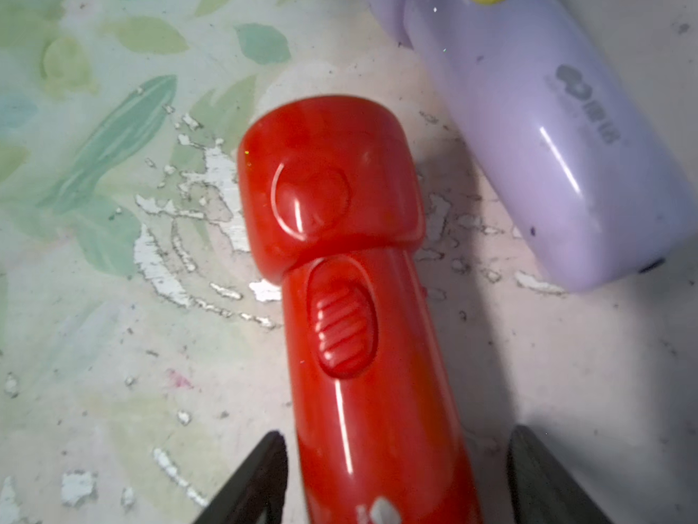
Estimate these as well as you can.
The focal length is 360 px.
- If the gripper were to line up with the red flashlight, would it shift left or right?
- left
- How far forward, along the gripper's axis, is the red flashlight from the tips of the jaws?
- 1.5 cm
